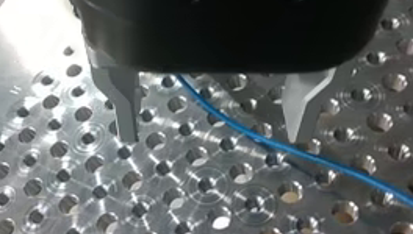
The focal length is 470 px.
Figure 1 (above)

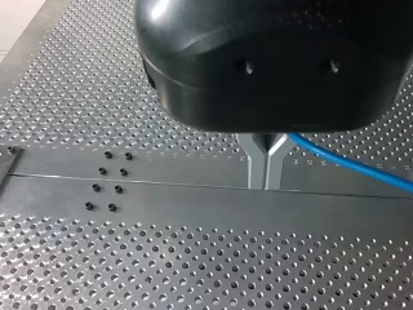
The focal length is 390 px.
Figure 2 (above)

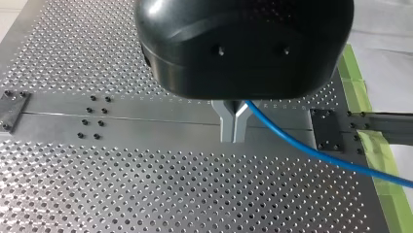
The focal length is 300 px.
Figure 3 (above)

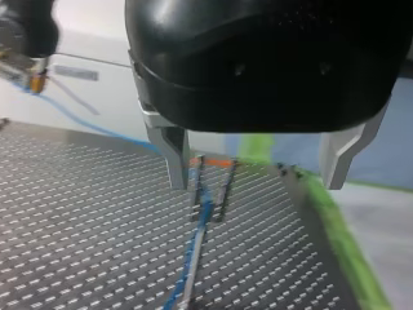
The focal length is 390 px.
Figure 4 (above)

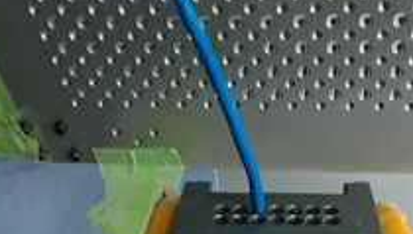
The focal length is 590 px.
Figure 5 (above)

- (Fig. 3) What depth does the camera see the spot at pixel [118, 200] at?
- 49.3 centimetres
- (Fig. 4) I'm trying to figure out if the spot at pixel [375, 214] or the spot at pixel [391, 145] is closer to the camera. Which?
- the spot at pixel [375, 214]
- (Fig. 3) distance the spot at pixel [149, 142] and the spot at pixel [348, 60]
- 50.3 centimetres
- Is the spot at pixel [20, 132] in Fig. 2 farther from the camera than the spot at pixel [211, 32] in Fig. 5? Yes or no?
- yes
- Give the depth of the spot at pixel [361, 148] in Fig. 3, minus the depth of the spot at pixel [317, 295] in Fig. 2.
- 13.2 centimetres
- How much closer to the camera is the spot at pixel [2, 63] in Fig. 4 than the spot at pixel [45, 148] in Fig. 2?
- 15.3 centimetres
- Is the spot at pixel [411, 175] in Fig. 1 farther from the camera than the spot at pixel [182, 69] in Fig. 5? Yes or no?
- no
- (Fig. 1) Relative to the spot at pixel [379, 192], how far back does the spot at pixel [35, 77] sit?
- 6.0 centimetres
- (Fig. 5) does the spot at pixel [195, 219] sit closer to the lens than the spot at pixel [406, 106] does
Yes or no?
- yes
